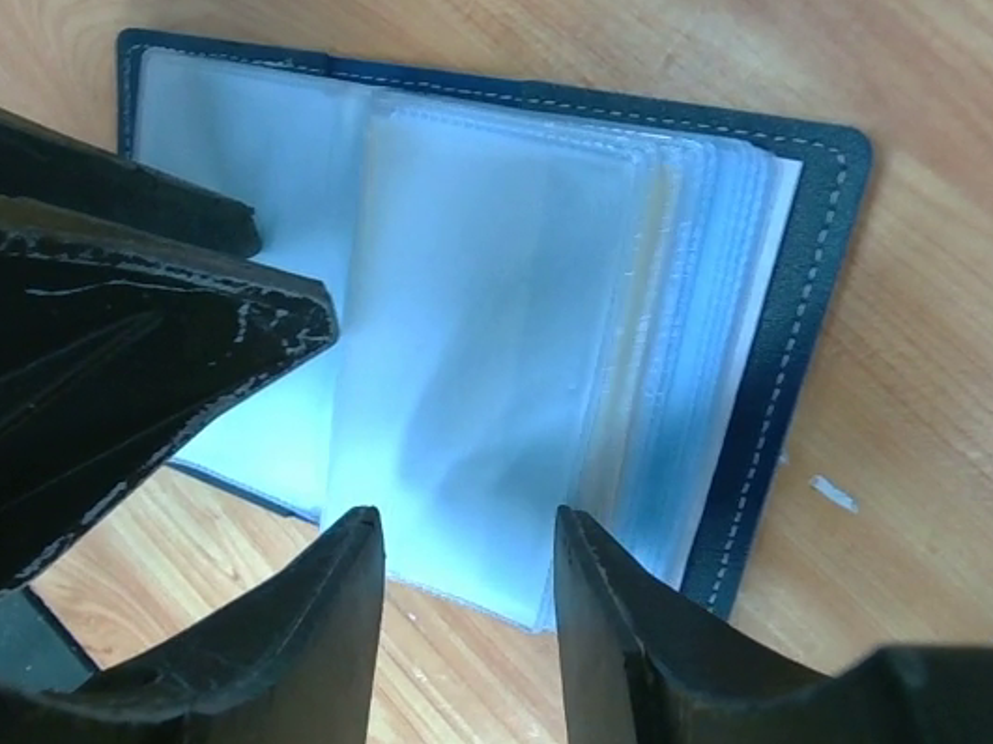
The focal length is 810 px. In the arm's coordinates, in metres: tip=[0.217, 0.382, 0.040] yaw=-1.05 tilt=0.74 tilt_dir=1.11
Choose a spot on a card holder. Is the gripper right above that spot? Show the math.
Card holder: pixel (704, 354)
Where the gripper would land: (507, 474)
Error right in the picture ≈ 0.038 m
Error up in the picture ≈ 0.029 m
Picture right, in the arm's axes = (cos(yaw), sin(yaw)) = (cos(-1.05), sin(-1.05)) = (0.498, -0.867)
Picture up, in the arm's axes = (-sin(yaw), cos(yaw)) = (0.867, 0.498)
Move = error right · picture right + error up · picture up = 0.038 · (0.498, -0.867) + 0.029 · (0.867, 0.498) = (0.044, -0.019) m
Target = tip + move = (0.217, 0.382) + (0.044, -0.019) = (0.261, 0.363) m
Distance to move = √(0.044² + (-0.019)²) = 0.048 m
Lined up (within 0.02 m)? 0.048 ≥ 0.02, so no
